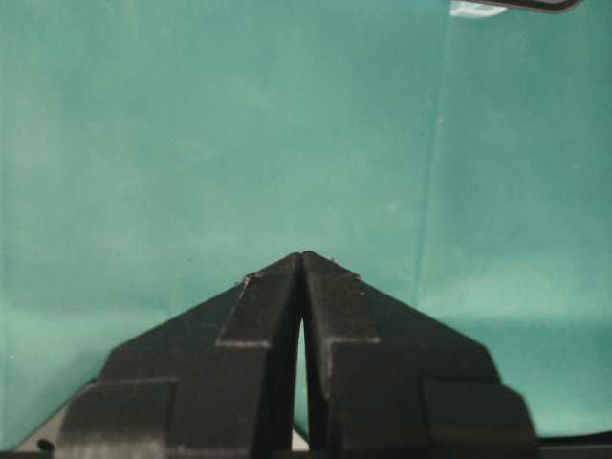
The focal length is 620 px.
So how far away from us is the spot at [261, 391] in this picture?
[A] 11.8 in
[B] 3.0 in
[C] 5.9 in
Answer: B
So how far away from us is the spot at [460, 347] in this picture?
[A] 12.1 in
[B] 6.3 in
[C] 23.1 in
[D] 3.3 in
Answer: D
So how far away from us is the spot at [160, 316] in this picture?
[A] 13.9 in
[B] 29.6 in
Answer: A
